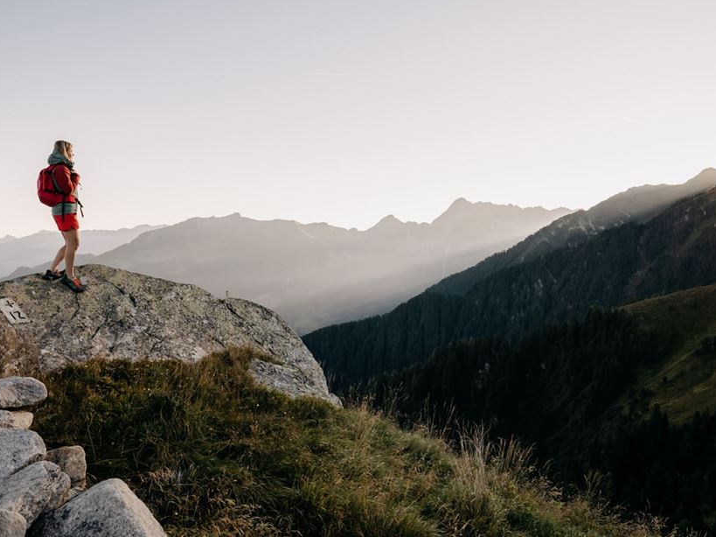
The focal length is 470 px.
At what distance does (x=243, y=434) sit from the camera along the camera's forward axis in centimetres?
707

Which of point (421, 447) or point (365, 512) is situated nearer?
point (365, 512)

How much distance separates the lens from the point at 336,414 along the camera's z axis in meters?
9.47

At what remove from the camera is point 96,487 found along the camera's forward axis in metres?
3.85

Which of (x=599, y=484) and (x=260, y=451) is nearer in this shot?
(x=260, y=451)

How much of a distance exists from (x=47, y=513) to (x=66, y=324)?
8937 mm

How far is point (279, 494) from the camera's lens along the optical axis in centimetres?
569

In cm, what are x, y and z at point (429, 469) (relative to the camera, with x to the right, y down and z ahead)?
(131, 364, 824)

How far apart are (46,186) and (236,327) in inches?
248

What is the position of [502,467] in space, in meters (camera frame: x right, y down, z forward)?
(3.04, 4.20, 9.54)

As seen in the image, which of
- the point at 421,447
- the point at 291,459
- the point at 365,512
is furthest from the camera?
the point at 421,447

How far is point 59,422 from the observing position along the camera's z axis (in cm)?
631

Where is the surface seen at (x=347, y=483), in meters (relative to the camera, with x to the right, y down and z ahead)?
(-0.13, 2.90, 6.18)

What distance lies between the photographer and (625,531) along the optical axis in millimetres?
8365

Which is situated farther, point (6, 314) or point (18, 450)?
point (6, 314)

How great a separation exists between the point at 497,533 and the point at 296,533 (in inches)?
112

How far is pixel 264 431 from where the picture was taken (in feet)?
23.7

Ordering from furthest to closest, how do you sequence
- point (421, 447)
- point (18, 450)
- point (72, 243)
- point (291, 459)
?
point (72, 243) > point (421, 447) > point (291, 459) > point (18, 450)

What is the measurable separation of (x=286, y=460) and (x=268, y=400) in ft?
7.54

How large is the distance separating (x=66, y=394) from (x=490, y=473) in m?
7.08

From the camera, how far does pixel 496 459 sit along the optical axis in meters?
9.27

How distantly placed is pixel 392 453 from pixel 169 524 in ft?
15.1

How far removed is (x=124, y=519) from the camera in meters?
3.61
